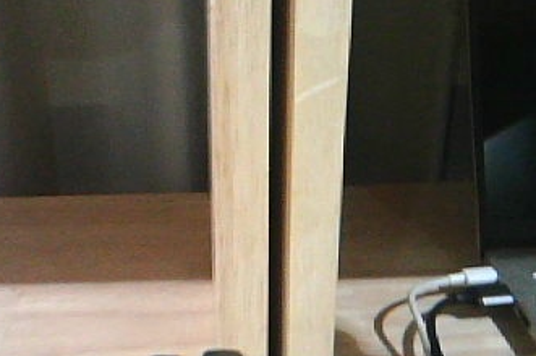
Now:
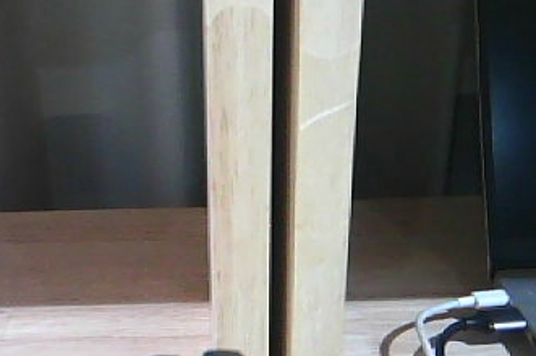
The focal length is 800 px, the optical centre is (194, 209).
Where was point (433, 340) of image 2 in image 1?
[424, 315]
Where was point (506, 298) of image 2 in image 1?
[494, 275]
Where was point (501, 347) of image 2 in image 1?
[488, 320]
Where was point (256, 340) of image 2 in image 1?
[255, 301]
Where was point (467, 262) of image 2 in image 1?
[457, 243]
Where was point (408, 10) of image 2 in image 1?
[405, 3]
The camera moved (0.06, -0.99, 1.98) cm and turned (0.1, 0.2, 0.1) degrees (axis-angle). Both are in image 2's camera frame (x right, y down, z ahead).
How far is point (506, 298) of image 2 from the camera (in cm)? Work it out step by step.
In image 1: (494, 275)
Lens distortion: small
Corrected for the turn = (494, 275) rotated by (-0.1, -0.2, -0.1) degrees = (491, 276)
Parallax in y = 276 - 298 = -22 px
Pixels from centre = 276 - 209 = 67 px
Depth = (focal length * move down - pixels from centre * move ahead) / parallax = (800 * (-0.99) - 67 * 1.98) / (-22) = (-792 - 132.66) / (-22) = -924.66 / (-22) = 42.0 cm
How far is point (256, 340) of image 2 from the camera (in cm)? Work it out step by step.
In image 1: (255, 301)
Lens distortion: small
Corrected for the turn = (255, 301) rotated by (-0.1, -0.2, -0.1) degrees = (252, 302)
Parallax in y = 302 - 340 = -38 px
Pixels from centre = 302 - 209 = 93 px
Depth = (focal length * move down - pixels from centre * move ahead) / parallax = (800 * (-0.99) - 93 * 1.98) / (-38) = (-792 - 184.14) / (-38) = -976.14 / (-38) = 25.7 cm
